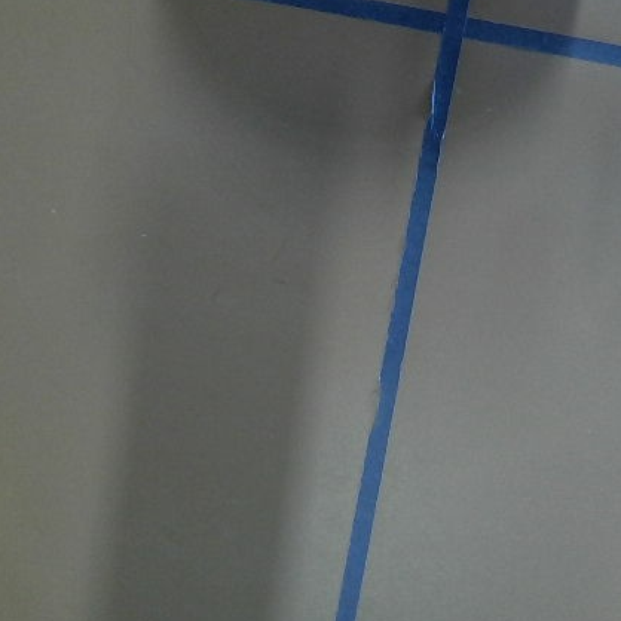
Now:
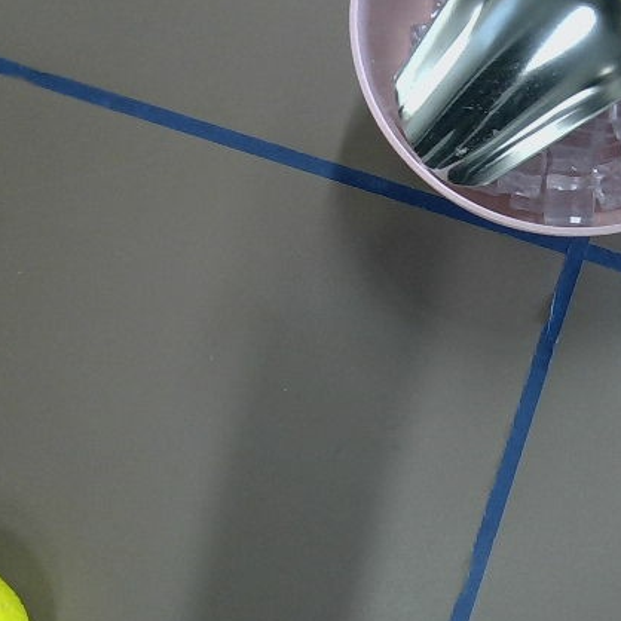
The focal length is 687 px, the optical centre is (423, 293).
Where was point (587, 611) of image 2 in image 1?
[510, 423]
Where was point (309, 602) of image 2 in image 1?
[213, 458]
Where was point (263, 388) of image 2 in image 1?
[120, 237]
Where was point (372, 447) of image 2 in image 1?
[253, 285]
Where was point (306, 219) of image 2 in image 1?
[134, 33]
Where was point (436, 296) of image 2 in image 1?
[299, 104]
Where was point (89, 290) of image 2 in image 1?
out of view
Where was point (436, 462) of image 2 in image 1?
[326, 291]
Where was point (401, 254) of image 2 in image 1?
[252, 60]
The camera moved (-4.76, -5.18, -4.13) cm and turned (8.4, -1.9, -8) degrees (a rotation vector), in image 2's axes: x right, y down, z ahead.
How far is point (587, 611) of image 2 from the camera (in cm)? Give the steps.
In image 1: (510, 423)
Lens distortion: small
Without the rotation = (510, 423) rotated by (-8.4, 1.9, 8) degrees = (510, 545)
Disparity in x = 510 − 587 = -77 px
Pixels from centre = 510 − 423 = 87 px
Depth = (focal length × move right − pixels from centre × move ahead) ÷ disparity = (687 × (-4.76) − 87 × (-4.13)) ÷ (-77) = (-3270.12 − (-359.31)) ÷ (-77) = -2910.81 ÷ (-77) = 37.8 cm
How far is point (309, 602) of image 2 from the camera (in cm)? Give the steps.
In image 1: (213, 458)
Lens distortion: small
Without the rotation = (213, 458) rotated by (-8.4, 1.9, 8) degrees = (200, 535)
Disparity in x = 200 − 309 = -109 px
Pixels from centre = 200 − 423 = -223 px
Depth = (focal length × move right − pixels from centre × move ahead) ÷ disparity = (687 × (-4.76) − (-223) × (-4.13)) ÷ (-109) = (-3270.12 − 920.99) ÷ (-109) = -4191.11 ÷ (-109) = 38.5 cm
